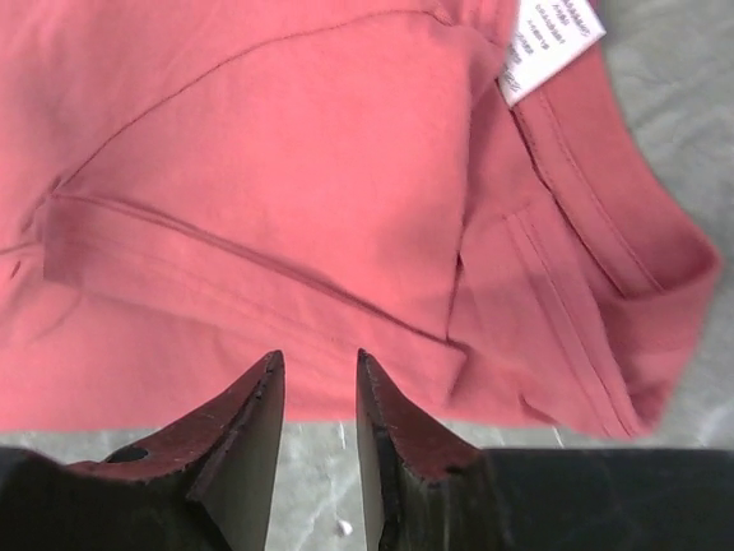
Tell me the distance from the camera to the white label. Reply in plain English.

The depth is 5.9 inches.

Distance, please: fingertips to the cloth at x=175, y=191. Reply in plain English.

Around 5.0 inches to the cloth.

If I wanted my jaws lined up with the white label, how far would I slide sideways? Reply in plain English.

Around 2.8 inches to the right.

